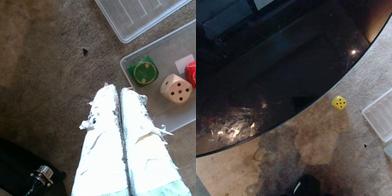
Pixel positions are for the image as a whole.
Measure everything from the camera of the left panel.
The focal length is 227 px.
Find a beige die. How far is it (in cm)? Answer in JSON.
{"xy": [176, 88], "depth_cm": 45.5}
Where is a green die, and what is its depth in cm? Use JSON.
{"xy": [142, 70], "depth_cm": 44.5}
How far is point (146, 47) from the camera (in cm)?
48.4
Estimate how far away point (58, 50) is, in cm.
49.4
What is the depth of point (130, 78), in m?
0.473
